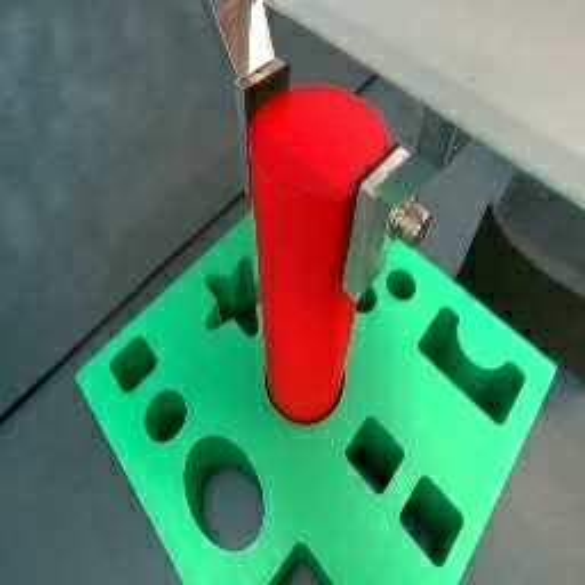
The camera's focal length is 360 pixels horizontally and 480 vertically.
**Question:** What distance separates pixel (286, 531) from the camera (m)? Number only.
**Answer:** 0.195

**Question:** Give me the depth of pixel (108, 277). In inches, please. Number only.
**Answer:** 12.5

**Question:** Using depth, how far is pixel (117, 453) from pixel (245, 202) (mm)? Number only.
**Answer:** 229

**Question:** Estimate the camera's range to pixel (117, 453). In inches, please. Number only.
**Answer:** 8.5

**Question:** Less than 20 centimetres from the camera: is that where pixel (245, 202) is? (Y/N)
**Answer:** N.

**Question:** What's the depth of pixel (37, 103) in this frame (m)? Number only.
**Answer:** 0.285

